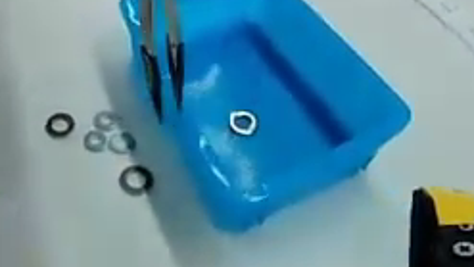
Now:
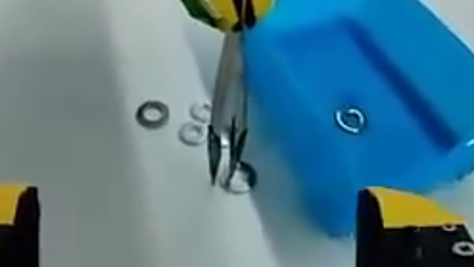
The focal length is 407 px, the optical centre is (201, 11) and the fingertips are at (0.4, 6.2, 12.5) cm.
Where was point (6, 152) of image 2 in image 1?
out of view
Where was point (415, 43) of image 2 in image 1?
[309, 46]
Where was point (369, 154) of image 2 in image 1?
[258, 154]
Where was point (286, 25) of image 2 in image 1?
[189, 33]
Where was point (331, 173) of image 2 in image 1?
[222, 174]
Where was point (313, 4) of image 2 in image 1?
[213, 12]
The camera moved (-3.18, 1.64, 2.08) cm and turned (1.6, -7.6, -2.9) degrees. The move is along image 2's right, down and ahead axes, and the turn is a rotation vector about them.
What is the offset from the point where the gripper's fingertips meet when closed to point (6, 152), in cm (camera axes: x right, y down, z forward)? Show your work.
Same point in image 1: out of view, so can't triangulate
Depth by eye ≈ 20.0 cm
Right of the camera ≈ -10.9 cm
Down from the camera ≈ 8.0 cm
From the fingertips = (right, down, depth) - fingertips = (-10.9, 8.0, 20.0) - (0.4, 6.2, 12.5) = (-11.3, 1.8, 7.5) cm
Between the fingers? no
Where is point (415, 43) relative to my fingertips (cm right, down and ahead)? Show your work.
Same point in image 1: (309, 46)
Lens distortion: too large to triangulate
Depth by eye ≈ 24.4 cm
Right of the camera ≈ 14.3 cm
Down from the camera ≈ 2.1 cm
From the fingertips = (right, down, depth) - fingertips = (14.3, 2.1, 24.4) - (0.4, 6.2, 12.5) = (13.9, -4.1, 11.9) cm
Between the fingers? no
